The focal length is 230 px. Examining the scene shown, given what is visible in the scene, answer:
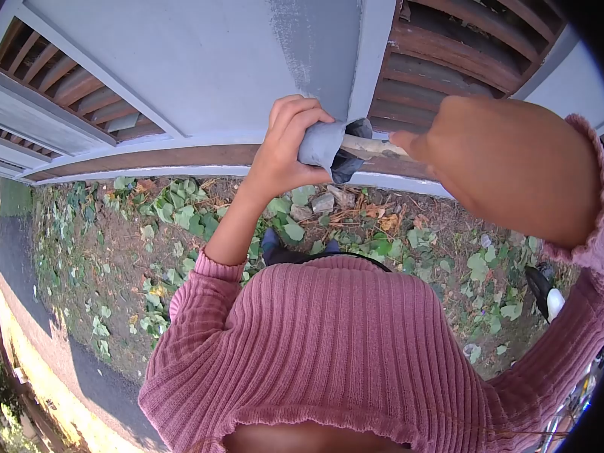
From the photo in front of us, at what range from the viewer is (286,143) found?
8.28 inches

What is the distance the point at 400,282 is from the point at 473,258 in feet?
4.924

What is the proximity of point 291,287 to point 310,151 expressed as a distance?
135mm

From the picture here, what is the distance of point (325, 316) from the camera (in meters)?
0.199

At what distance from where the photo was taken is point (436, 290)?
1263 mm

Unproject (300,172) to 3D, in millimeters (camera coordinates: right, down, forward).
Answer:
(-2, -59, 251)

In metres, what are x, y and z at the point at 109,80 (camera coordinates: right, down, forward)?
(-0.464, -0.371, 0.337)

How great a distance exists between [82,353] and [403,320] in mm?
2637

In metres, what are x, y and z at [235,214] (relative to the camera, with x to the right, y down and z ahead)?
(-0.085, -0.015, 0.288)

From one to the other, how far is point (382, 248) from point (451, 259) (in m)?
0.523

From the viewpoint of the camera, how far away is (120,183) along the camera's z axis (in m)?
1.274

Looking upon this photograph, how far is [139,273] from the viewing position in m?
1.316

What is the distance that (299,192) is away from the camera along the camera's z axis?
4.153 ft

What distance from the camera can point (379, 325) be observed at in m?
0.187

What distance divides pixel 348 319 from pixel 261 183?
0.563 feet

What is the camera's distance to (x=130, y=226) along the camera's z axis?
135.9 centimetres

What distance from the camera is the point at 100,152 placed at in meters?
0.822
